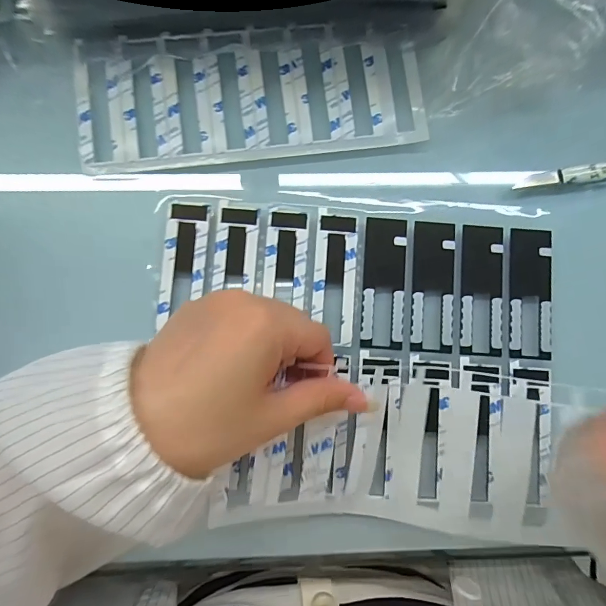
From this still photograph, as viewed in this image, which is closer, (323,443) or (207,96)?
(323,443)

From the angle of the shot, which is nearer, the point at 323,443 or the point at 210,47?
the point at 323,443

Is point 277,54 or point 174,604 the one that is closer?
point 174,604

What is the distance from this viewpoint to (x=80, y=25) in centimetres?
25.5

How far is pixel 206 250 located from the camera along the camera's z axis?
25.0cm

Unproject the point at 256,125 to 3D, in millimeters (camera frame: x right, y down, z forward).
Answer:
(-32, -120, 259)

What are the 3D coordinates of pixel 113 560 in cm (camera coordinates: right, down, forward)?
(-10.9, 14.8, 22.0)

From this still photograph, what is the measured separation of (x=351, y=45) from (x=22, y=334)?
0.379 meters

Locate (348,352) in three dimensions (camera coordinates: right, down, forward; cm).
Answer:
(3.0, 3.2, 24.7)

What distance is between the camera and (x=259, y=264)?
0.251 metres

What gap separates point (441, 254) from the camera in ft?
0.839

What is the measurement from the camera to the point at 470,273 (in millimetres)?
255

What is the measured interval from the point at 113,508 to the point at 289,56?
0.281m

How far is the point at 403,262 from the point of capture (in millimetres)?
254

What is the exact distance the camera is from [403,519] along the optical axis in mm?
233

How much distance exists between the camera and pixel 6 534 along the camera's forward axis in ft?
0.481

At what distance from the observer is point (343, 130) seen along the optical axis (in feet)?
0.857

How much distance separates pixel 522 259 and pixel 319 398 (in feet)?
0.560

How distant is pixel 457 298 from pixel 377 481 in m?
0.128

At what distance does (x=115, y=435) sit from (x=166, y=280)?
0.408ft

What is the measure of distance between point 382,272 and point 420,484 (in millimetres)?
134
